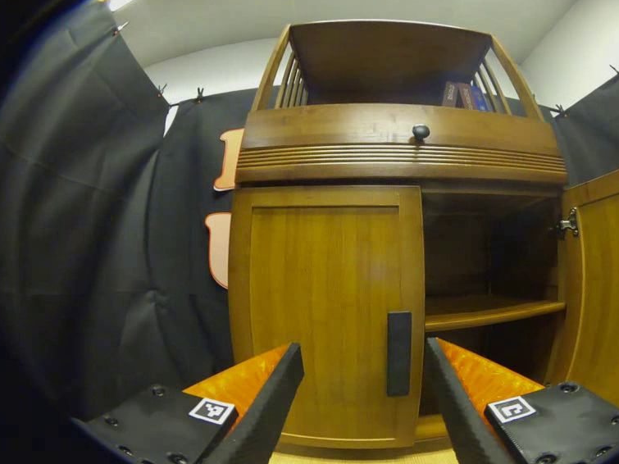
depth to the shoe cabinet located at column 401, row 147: 366 mm.
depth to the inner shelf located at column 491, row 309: 368 mm.
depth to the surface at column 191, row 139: 1060 mm.
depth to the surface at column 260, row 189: 400 mm.
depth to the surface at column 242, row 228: 392 mm.
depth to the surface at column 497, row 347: 510 mm.
